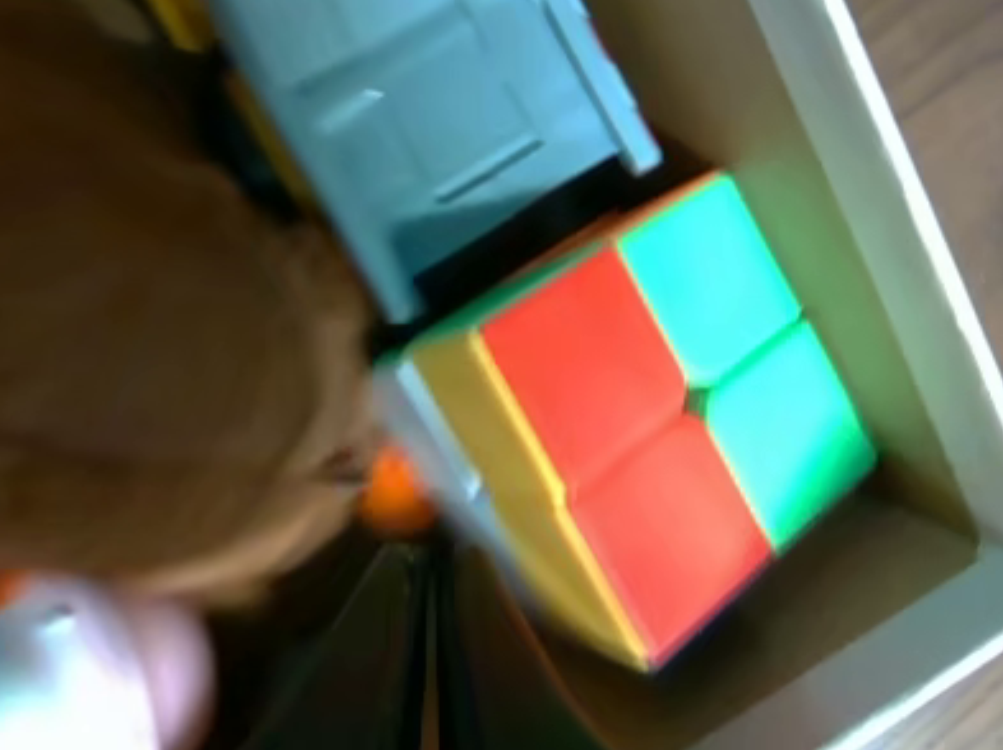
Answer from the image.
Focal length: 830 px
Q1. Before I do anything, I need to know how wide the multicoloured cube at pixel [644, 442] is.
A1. The multicoloured cube at pixel [644, 442]: about 5.4cm.

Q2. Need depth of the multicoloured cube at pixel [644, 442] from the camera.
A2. Around 10.7cm.

